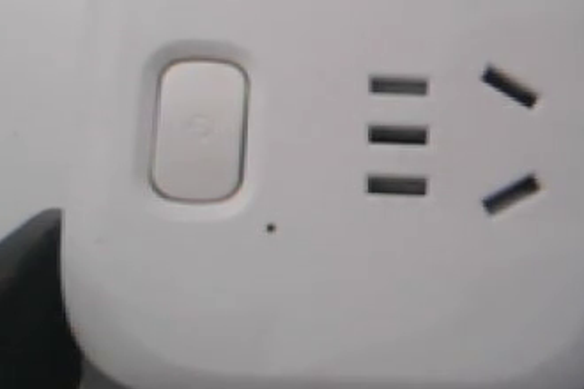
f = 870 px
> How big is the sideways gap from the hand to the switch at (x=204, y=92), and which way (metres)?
left 0.018 m
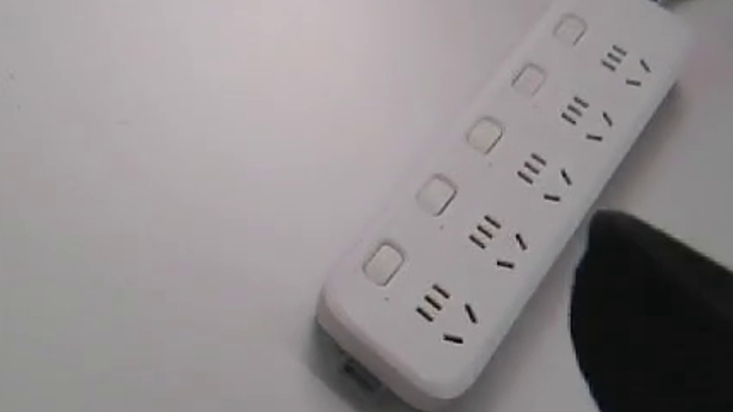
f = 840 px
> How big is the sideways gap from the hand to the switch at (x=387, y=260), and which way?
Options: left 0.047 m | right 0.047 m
right 0.047 m
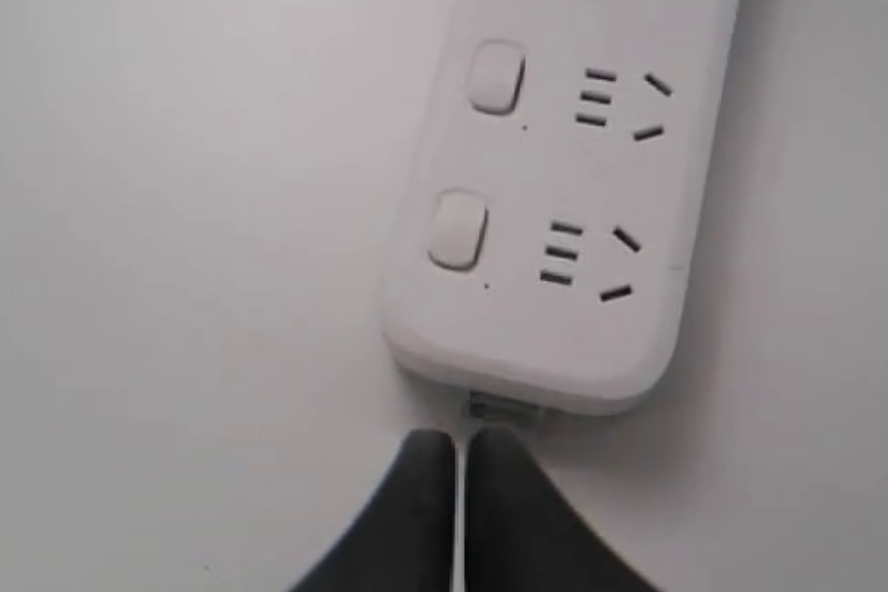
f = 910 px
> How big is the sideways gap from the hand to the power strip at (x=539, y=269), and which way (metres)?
right 0.018 m
